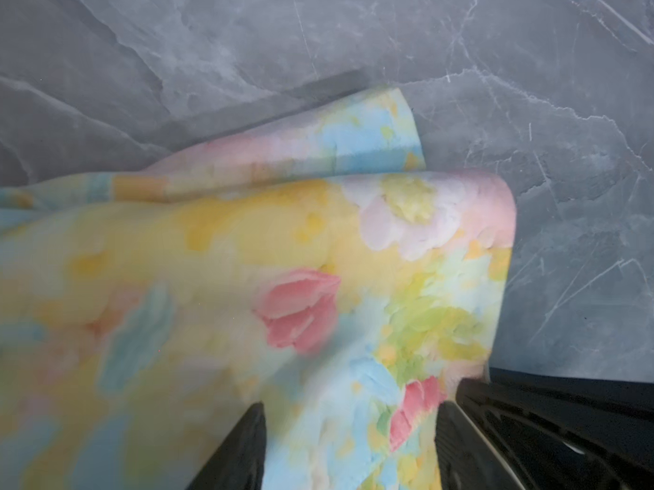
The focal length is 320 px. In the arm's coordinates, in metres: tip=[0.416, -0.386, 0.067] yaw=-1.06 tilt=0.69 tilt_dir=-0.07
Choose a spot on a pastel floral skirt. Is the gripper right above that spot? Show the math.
Pastel floral skirt: pixel (281, 270)
Where the gripper would land: (323, 394)
Offset right in the picture ≈ -0.019 m
Offset up in the picture ≈ 0.043 m
Picture right, in the arm's axes = (cos(yaw), sin(yaw)) = (cos(-1.06), sin(-1.06)) = (0.489, -0.872)
Picture up, in the arm's axes = (-sin(yaw), cos(yaw)) = (0.872, 0.489)
Move = offset right × picture right + offset up × picture up = -0.019 × (0.489, -0.872) + 0.043 × (0.872, 0.489) = (0.028, 0.038) m
New position = tip + move = (0.416, -0.386) + (0.028, 0.038) = (0.444, -0.348) m
Distance to move = √(0.028² + 0.038²) = 0.047 m
Lined up (within 0.02 m)? 0.047 ≥ 0.02, so no
